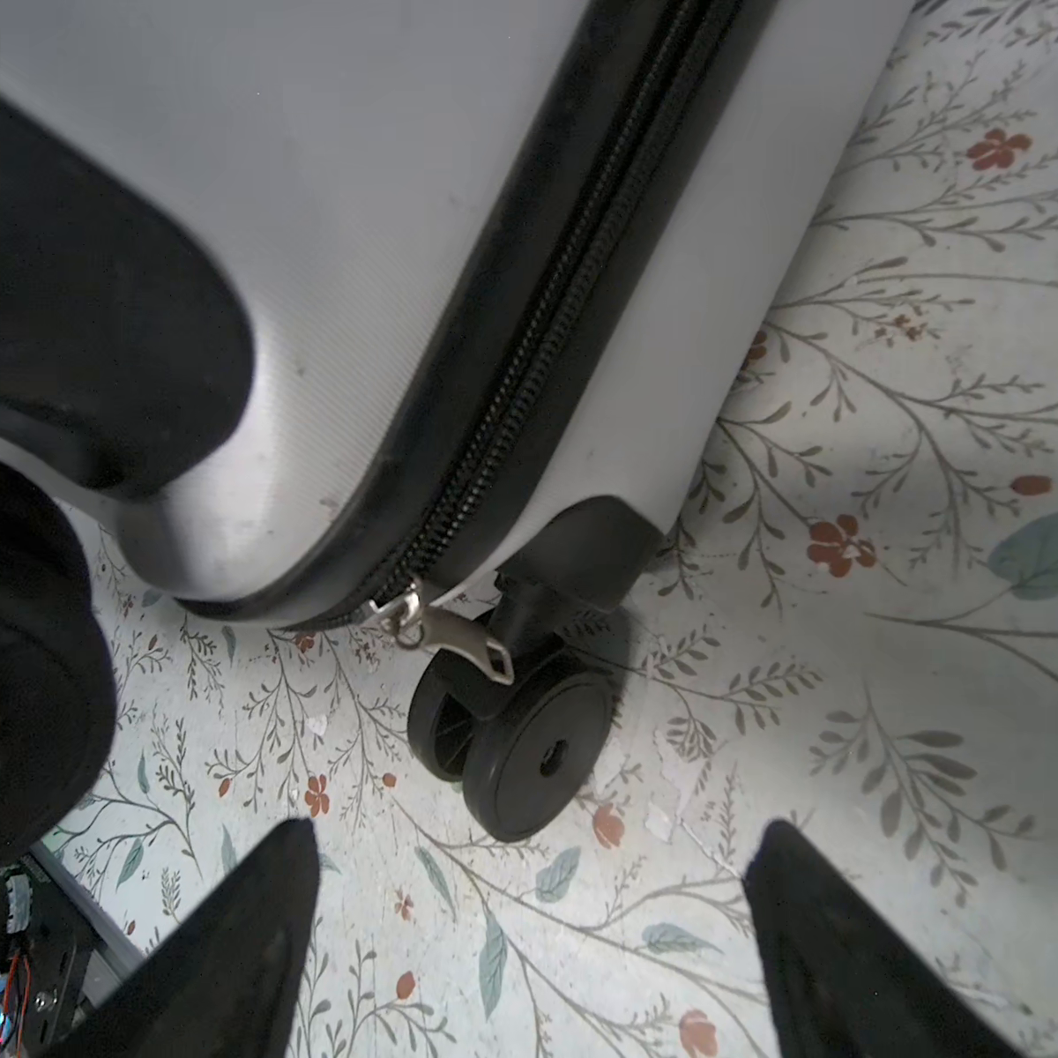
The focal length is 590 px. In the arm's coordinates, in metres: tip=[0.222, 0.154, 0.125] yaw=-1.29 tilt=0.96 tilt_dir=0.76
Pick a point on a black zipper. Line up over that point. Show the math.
Black zipper: pixel (685, 46)
Spot straight below the gripper: (729, 799)
Offset right in the picture ≈ 0.041 m, after correcting for the viewing angle (in raw pixels, the point is left of the landing spot)
Offset up in the picture ≈ 0.131 m
Picture right, in the arm's axes = (cos(yaw), sin(yaw)) = (cos(-1.29), sin(-1.29)) = (0.277, -0.961)
Picture up, in the arm's axes = (-sin(yaw), cos(yaw)) = (0.961, 0.277)
Move = offset right × picture right + offset up × picture up = 0.041 × (0.277, -0.961) + 0.131 × (0.961, 0.277) = (0.137, -0.003) m
Target = tip + move = (0.222, 0.154) + (0.137, -0.003) = (0.359, 0.151) m
Distance to move = √(0.137² + (-0.003)²) = 0.137 m
Already lined up (within 0.02 m)? 0.137 ≥ 0.02, so no
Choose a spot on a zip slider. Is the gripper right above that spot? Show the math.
Zip slider: pixel (420, 626)
Spot straight below the gripper: (729, 799)
Offset right in the picture ≈ -0.025 m
Offset up in the picture ≈ 0.036 m
Picture right, in the arm's axes = (cos(yaw), sin(yaw)) = (cos(-1.29), sin(-1.29)) = (0.277, -0.961)
Picture up, in the arm's axes = (-sin(yaw), cos(yaw)) = (0.961, 0.277)
Move = offset right × picture right + offset up × picture up = -0.025 × (0.277, -0.961) + 0.036 × (0.961, 0.277) = (0.028, 0.034) m
Target = tip + move = (0.222, 0.154) + (0.028, 0.034) = (0.250, 0.188) m
Distance to move = √(0.028² + 0.034²) = 0.044 m
Lined up (within 0.02 m)? 0.044 ≥ 0.02, so no
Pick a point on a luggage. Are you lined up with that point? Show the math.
Luggage: pixel (332, 277)
Spot straight below the gripper: (729, 799)
Offset right in the picture ≈ -0.004 m
Offset up in the picture ≈ 0.075 m
Picture right, in the arm's axes = (cos(yaw), sin(yaw)) = (cos(-1.29), sin(-1.29)) = (0.277, -0.961)
Picture up, in the arm's axes = (-sin(yaw), cos(yaw)) = (0.961, 0.277)
Move = offset right × picture right + offset up × picture up = -0.004 × (0.277, -0.961) + 0.075 × (0.961, 0.277) = (0.071, 0.025) m
Target = tip + move = (0.222, 0.154) + (0.071, 0.025) = (0.293, 0.179) m
Distance to move = √(0.071² + 0.025²) = 0.075 m
Lined up (within 0.02 m)? 0.075 ≥ 0.02, so no
